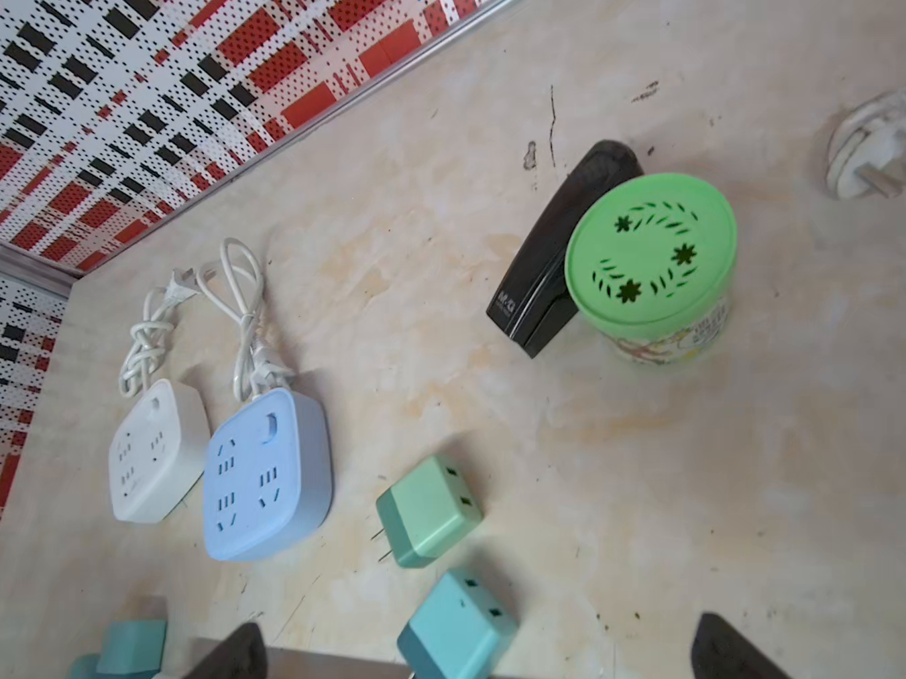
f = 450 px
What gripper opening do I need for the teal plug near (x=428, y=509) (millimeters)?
51 millimetres
